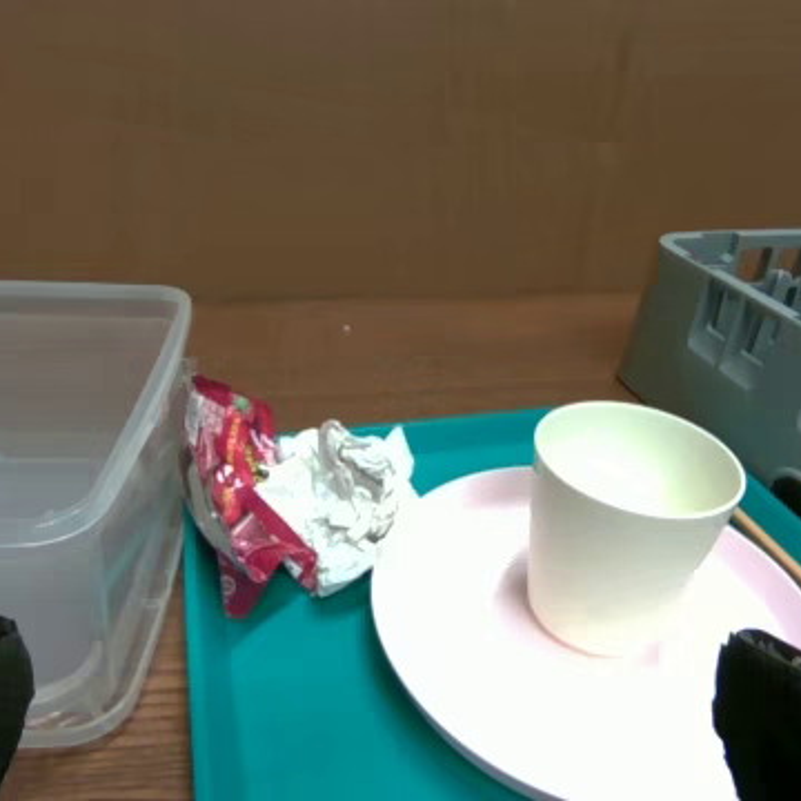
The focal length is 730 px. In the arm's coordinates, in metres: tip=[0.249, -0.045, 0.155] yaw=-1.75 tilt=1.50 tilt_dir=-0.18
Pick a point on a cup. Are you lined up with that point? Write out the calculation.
Cup: at (637, 486)
Where the gripper would land, going straight down: below the picture
Error right in the picture: about 0.117 m
Error up in the picture: about 0.182 m
Picture right, in the arm's axes = (cos(yaw), sin(yaw)) = (cos(-1.75), sin(-1.75)) = (-0.178, -0.984)
Picture up, in the arm's axes = (-sin(yaw), cos(yaw)) = (0.984, -0.178)
Move = error right * picture right + error up * picture up = 0.117 * (-0.178, -0.984) + 0.182 * (0.984, -0.178) = (0.158, -0.148) m
Goal = tip + move = (0.249, -0.045) + (0.158, -0.148) = (0.407, -0.193) m
Length of the move = sqrt(0.158^2 + (-0.148)^2) = 0.216 m
Lined up (within 0.02 m)? 0.216 >= 0.02, so no
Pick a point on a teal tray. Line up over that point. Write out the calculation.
Teal tray: at (312, 730)
Where the gripper would land, going straight down: below the picture
Error right in the picture: about -0.012 m
Error up in the picture: about 0.105 m
Picture right, in the arm's axes = (cos(yaw), sin(yaw)) = (cos(-1.75), sin(-1.75)) = (-0.178, -0.984)
Picture up, in the arm's axes = (-sin(yaw), cos(yaw)) = (0.984, -0.178)
Move = error right * picture right + error up * picture up = -0.012 * (-0.178, -0.984) + 0.105 * (0.984, -0.178) = (0.105, -0.007) m
Goal = tip + move = (0.249, -0.045) + (0.105, -0.007) = (0.354, -0.052) m
Length of the move = sqrt(0.105^2 + (-0.007)^2) = 0.105 m
Already lined up (within 0.02 m)? 0.105 >= 0.02, so no
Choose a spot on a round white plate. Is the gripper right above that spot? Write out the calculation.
Round white plate: at (579, 724)
Where the gripper would land, going straight down: below the picture
Error right in the picture: about 0.087 m
Error up in the picture: about 0.109 m
Picture right, in the arm's axes = (cos(yaw), sin(yaw)) = (cos(-1.75), sin(-1.75)) = (-0.178, -0.984)
Picture up, in the arm's axes = (-sin(yaw), cos(yaw)) = (0.984, -0.178)
Move = error right * picture right + error up * picture up = 0.087 * (-0.178, -0.984) + 0.109 * (0.984, -0.178) = (0.092, -0.105) m
Goal = tip + move = (0.249, -0.045) + (0.092, -0.105) = (0.341, -0.150) m
Length of the move = sqrt(0.092^2 + (-0.105)^2) = 0.140 m
Lined up (within 0.02 m)? 0.140 >= 0.02, so no
